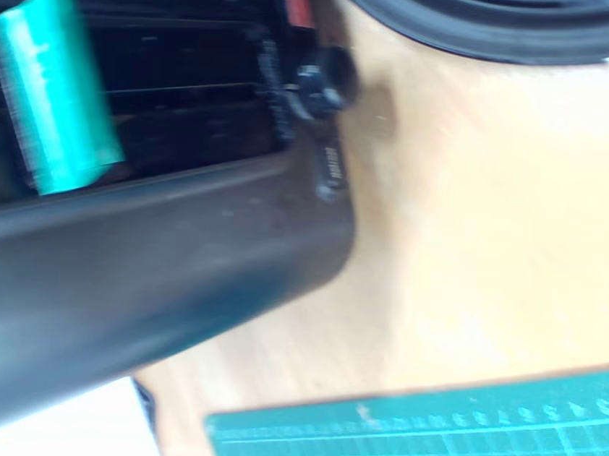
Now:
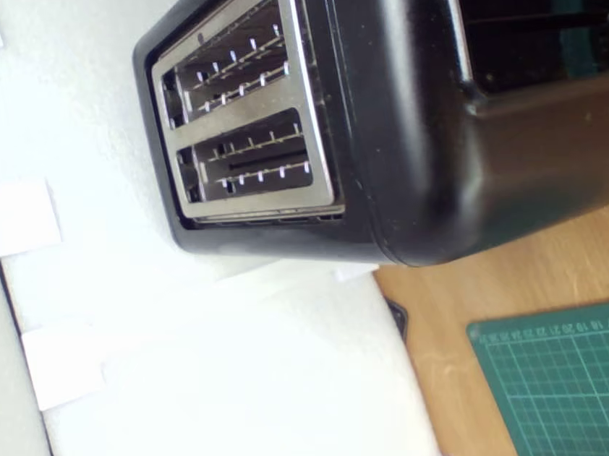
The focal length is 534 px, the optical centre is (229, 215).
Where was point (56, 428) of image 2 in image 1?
out of view
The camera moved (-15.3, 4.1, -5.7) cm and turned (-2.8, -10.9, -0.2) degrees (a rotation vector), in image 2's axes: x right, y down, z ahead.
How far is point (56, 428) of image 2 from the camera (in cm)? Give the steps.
In image 1: out of view, so can't triangulate
Estimated depth ≈ 39.6 cm
